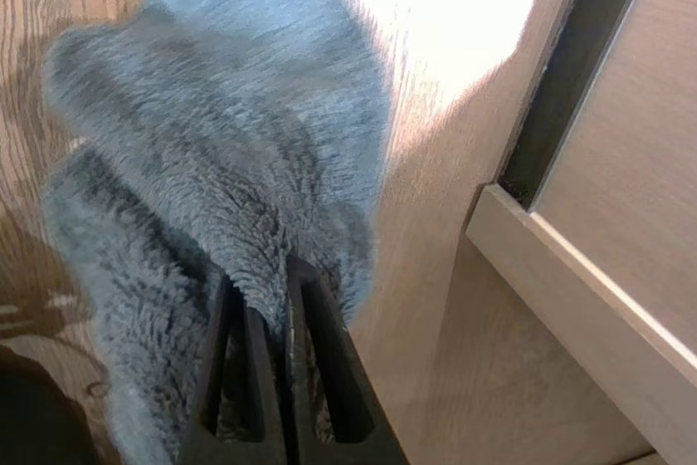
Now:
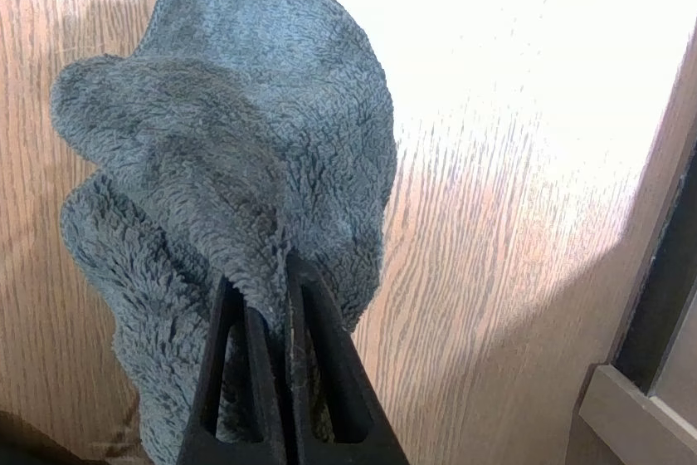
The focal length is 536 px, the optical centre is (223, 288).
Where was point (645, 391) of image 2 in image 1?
[526, 208]
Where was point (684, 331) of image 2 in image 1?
[567, 146]
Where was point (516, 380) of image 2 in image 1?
[409, 208]
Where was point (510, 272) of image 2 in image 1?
[407, 95]
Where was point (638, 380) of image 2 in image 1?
[521, 197]
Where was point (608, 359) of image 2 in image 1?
[495, 178]
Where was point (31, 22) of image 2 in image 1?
out of view
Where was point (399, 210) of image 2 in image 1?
hidden
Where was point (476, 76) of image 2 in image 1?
out of view
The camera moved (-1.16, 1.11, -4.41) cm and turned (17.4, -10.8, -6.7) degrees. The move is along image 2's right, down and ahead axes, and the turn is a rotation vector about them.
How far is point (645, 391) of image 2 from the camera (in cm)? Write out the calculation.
In image 1: (526, 208)
Lens distortion: too large to triangulate
Depth ~ 45.9 cm
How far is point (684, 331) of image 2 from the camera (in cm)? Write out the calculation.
In image 1: (567, 146)
Lens distortion: too large to triangulate
Depth ~ 42.2 cm
